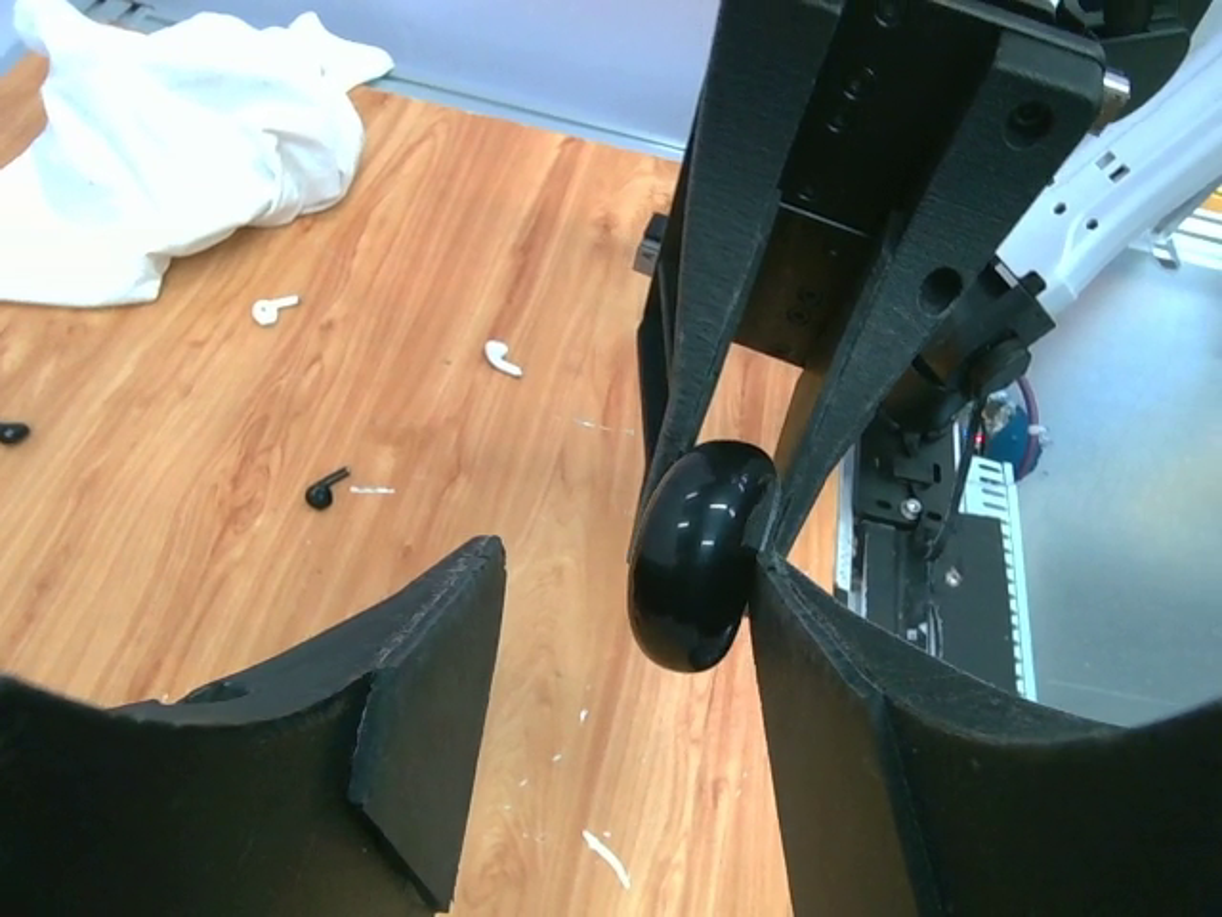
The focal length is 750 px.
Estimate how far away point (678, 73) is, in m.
0.684
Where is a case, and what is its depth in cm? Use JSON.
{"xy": [699, 554], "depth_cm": 13.8}
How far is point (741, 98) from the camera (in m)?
0.142
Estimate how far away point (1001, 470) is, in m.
0.534
